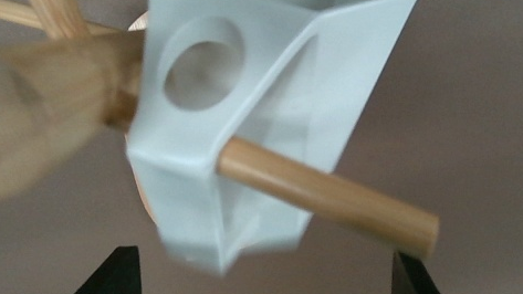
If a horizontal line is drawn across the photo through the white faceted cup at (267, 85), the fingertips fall below it.
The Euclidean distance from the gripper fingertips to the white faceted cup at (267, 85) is 9.3 cm.
